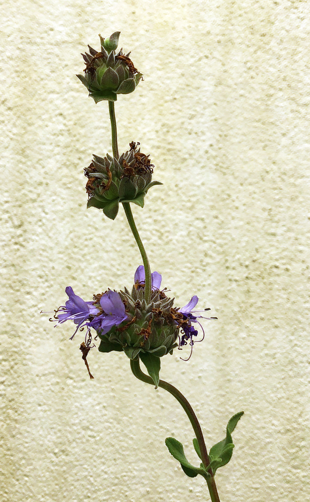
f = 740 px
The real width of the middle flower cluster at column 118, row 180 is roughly 1.4 inches.
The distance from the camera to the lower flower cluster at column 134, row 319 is 13.5 inches.
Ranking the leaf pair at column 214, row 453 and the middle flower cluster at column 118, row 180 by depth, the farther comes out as the leaf pair.
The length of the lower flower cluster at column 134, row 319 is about 3.0 inches.
